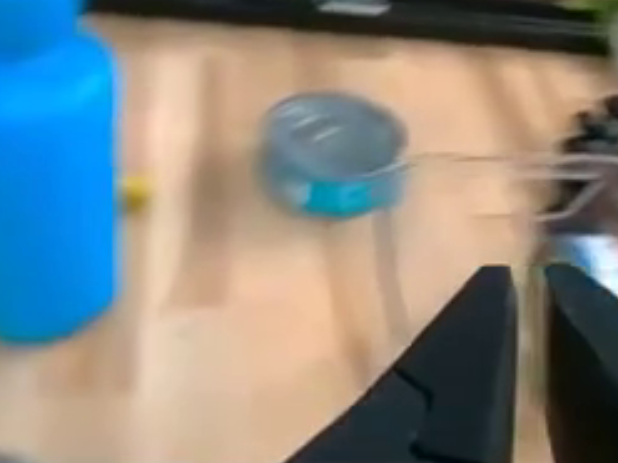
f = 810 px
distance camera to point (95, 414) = 38 centimetres.
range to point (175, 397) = 39 centimetres.
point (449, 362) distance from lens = 8 centimetres.
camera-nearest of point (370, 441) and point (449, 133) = Point (370, 441).
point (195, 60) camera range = 59 centimetres.
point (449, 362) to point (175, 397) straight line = 33 centimetres.
